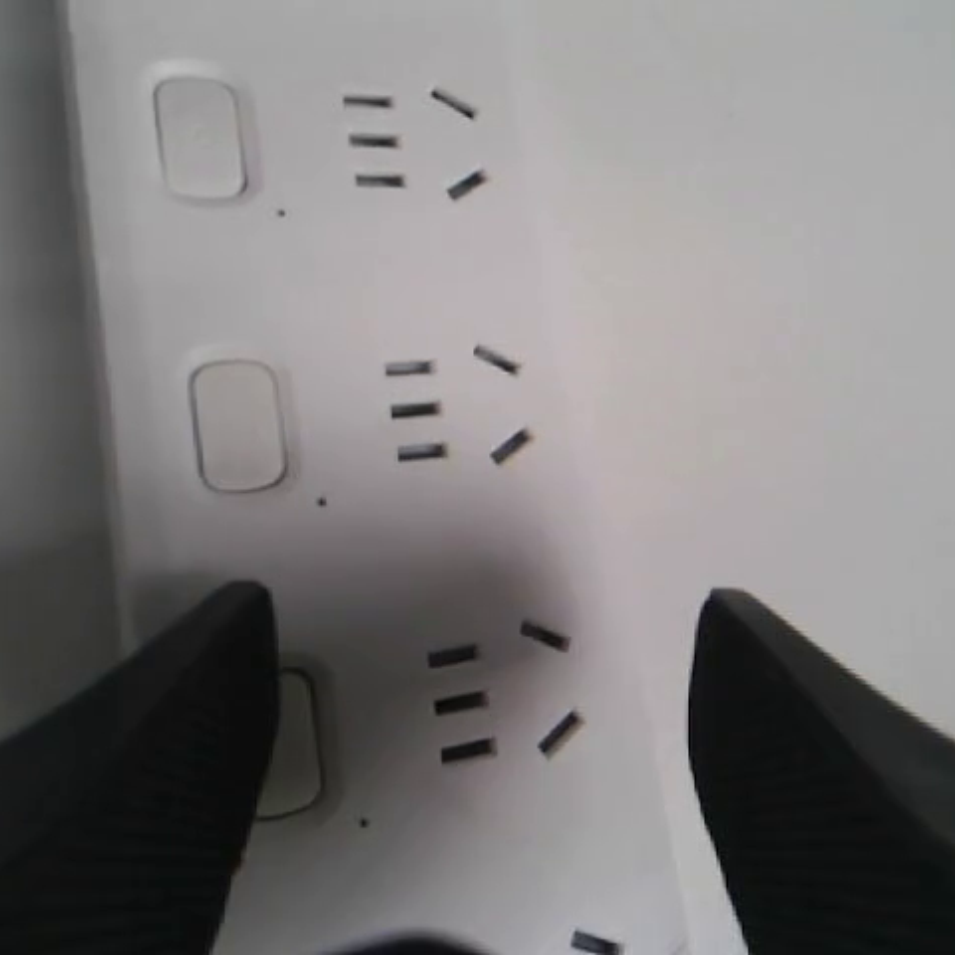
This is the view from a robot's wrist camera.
gripper-frame in-plane fingertip move to the rounded-square white switch @ <197, 110>: 3.8 centimetres left, 6.8 centimetres up
the rounded-square white switch @ <197, 110> along-axis distance ahead of gripper: 3.8 centimetres
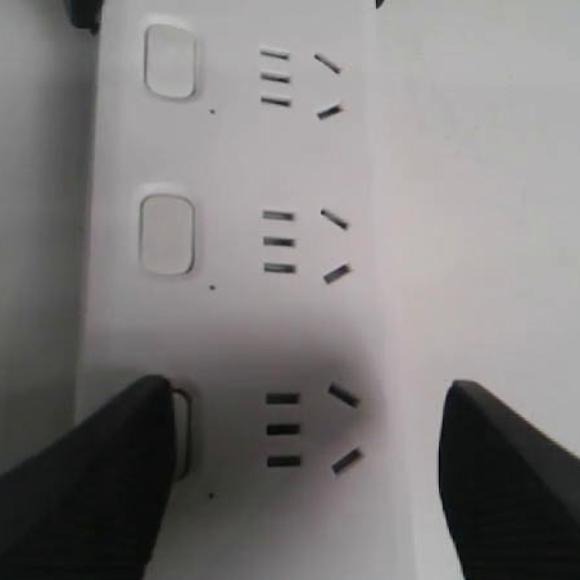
gripper-frame in-plane fingertip move to the rounded-square white switch @ <167, 217>: 2.8 centimetres left, 4.1 centimetres up
the rounded-square white switch @ <167, 217> along-axis distance ahead of gripper: 2.3 centimetres
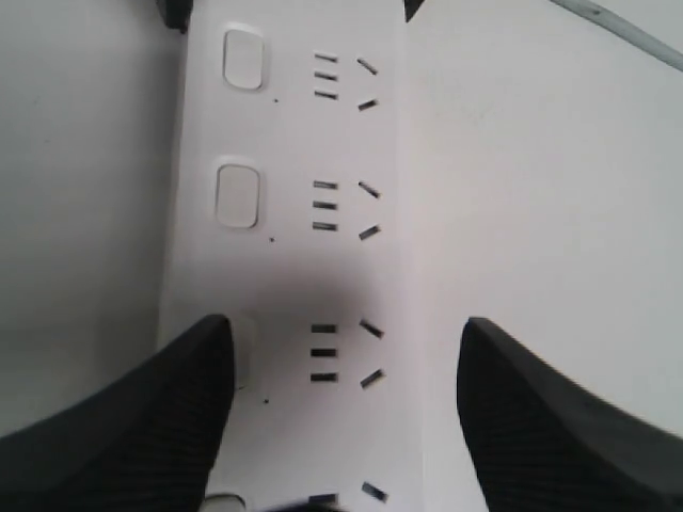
gripper-frame in-plane fingertip move to the rounded-square white switch @ <238, 180>: 2.8 centimetres left, 3.8 centimetres up
the rounded-square white switch @ <238, 180> along-axis distance ahead of gripper: 3.6 centimetres
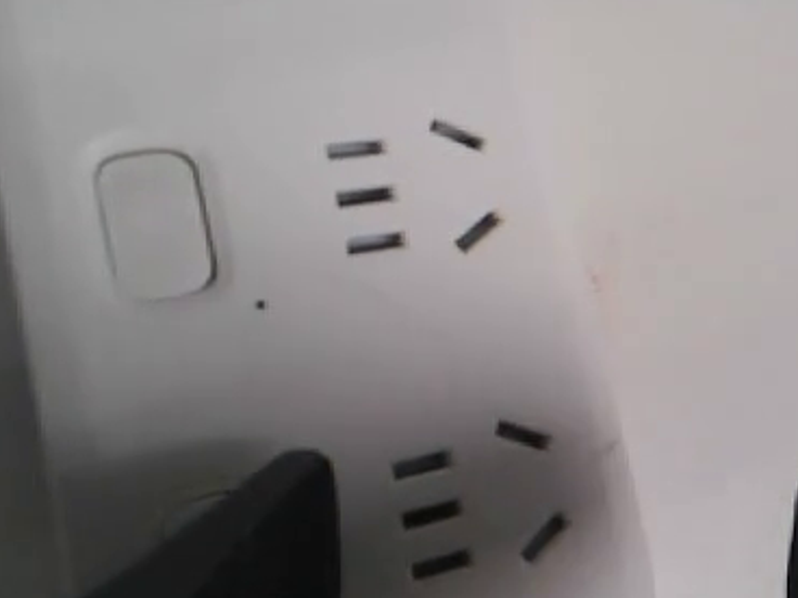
gripper-frame in-plane fingertip move to the rounded-square white switch @ <150, 191>: 4.8 centimetres left, 4.0 centimetres up
the rounded-square white switch @ <150, 191> along-axis distance ahead of gripper: 2.1 centimetres
